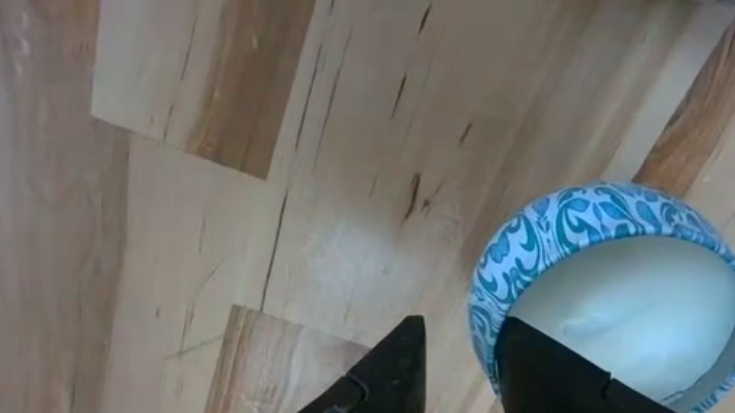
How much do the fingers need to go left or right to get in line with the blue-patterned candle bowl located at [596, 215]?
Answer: Compared with the fingertips, the blue-patterned candle bowl located at [596, 215] sits off to the side by 1.0 in right.
